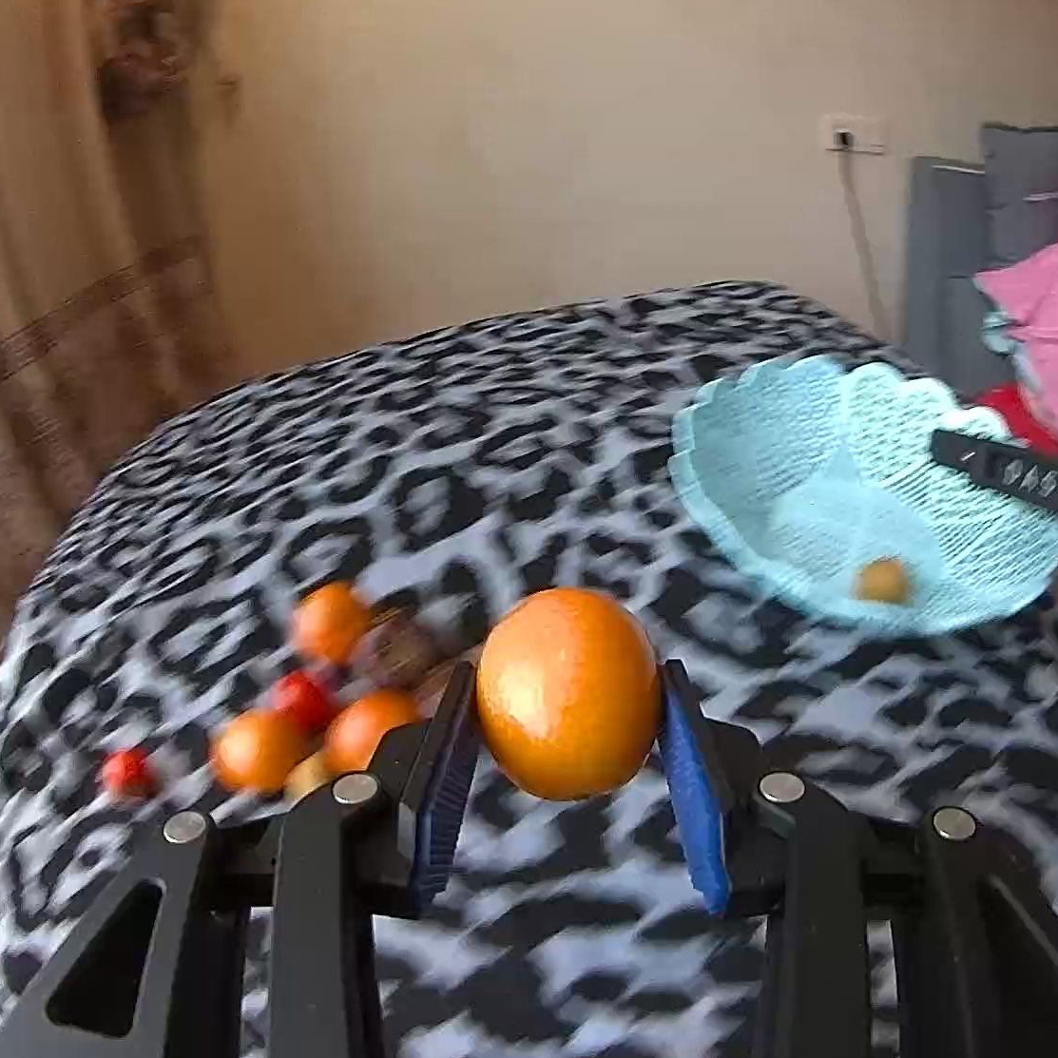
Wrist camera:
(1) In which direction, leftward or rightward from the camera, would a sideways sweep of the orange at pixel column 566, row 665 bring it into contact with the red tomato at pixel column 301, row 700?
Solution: Leftward.
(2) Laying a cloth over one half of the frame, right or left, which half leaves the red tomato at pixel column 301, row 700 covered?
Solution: Left.
